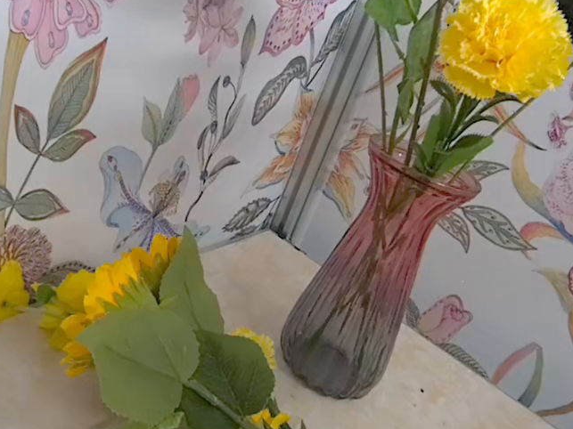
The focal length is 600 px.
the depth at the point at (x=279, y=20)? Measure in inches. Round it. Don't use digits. Twenty-six inches.
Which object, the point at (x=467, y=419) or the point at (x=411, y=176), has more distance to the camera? The point at (x=467, y=419).
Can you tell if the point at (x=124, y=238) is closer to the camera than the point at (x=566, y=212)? Yes.
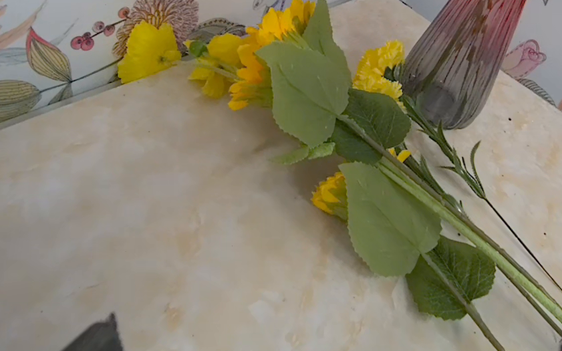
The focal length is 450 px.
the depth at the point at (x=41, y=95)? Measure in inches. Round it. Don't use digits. Sixteen inches.
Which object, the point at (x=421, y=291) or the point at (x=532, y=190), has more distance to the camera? The point at (x=532, y=190).
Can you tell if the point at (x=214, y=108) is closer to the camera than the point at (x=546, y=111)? Yes.
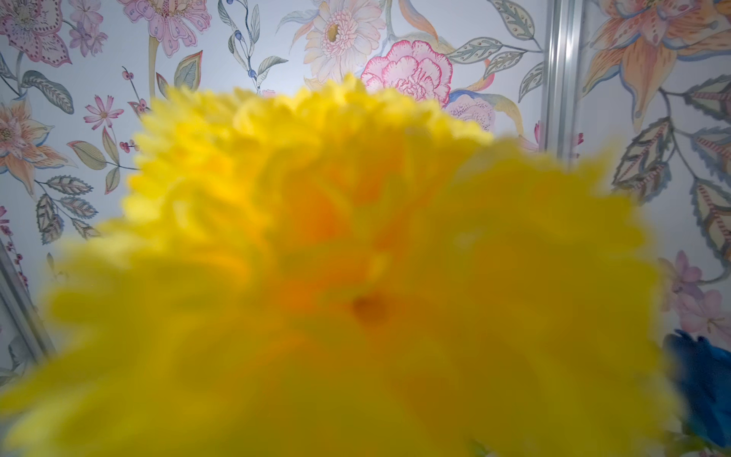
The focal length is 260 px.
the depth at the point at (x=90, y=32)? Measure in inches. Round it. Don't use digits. Nineteen inches.
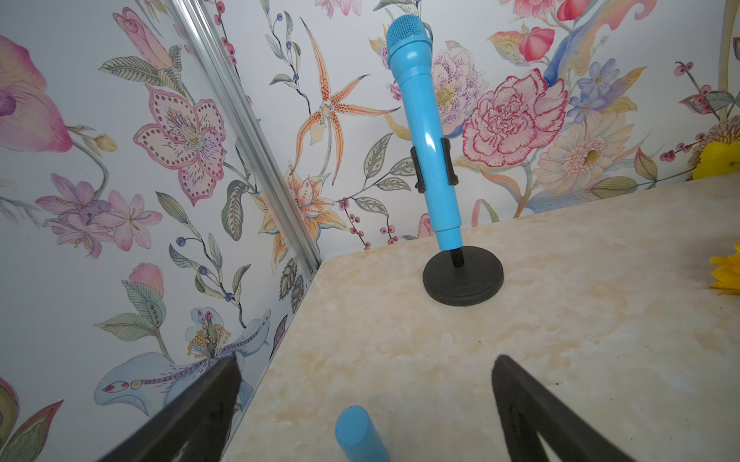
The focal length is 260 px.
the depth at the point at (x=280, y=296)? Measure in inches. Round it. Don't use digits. Twenty inches.
